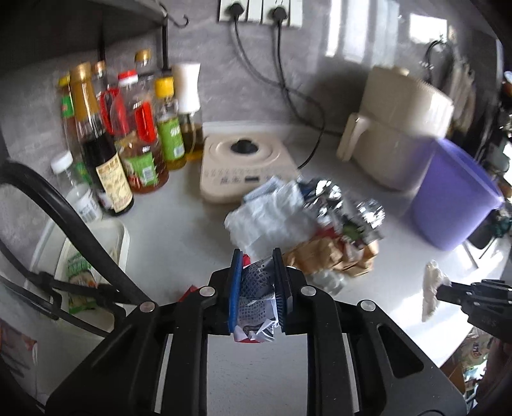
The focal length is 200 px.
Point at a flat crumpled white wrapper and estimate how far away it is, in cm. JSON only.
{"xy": [269, 218], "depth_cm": 23.9}
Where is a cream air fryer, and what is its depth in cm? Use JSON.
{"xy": [400, 134], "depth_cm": 29.0}
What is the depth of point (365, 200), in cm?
34.2
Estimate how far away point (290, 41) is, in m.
0.319
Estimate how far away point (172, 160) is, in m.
0.359
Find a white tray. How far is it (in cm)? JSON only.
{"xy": [122, 243], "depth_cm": 21.7}
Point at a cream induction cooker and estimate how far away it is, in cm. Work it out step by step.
Pixel: (246, 163)
Edge pixels: (201, 169), (295, 164)
Size in pixels = √((295 − 201)² + (169 − 164)²) = 94 px
True size ≈ 17.3 cm
Distance from the camera = focal length × true size / size in pixels = 200 × 17.3 / 94 = 36.8 cm
